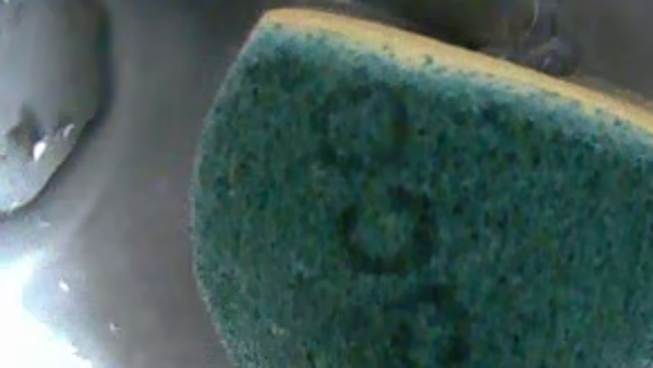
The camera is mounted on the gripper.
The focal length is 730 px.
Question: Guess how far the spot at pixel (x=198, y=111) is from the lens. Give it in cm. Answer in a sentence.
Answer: In this image, the depth of the spot at pixel (x=198, y=111) is roughly 8.9 cm.

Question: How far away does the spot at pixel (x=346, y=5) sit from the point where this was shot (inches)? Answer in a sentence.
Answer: The camera is separated from the spot at pixel (x=346, y=5) by 3.3 in.

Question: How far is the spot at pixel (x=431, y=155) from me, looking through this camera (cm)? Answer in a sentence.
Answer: Relative to the camera, the spot at pixel (x=431, y=155) sits at a depth of 6.3 cm.

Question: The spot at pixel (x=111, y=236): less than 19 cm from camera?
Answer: Yes.

